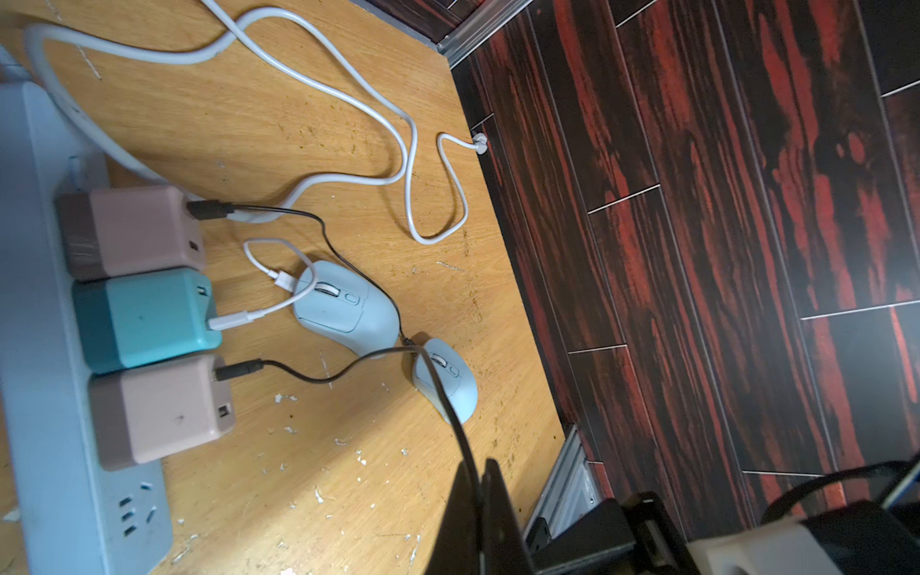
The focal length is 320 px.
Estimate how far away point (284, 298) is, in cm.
26.5
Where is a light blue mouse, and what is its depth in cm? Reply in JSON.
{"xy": [346, 310], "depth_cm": 27.2}
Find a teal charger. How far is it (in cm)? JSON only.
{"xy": [145, 314], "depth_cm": 15.0}
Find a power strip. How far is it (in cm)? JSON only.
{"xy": [97, 523], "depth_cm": 14.2}
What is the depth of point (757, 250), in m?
0.45
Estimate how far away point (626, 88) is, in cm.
48.4
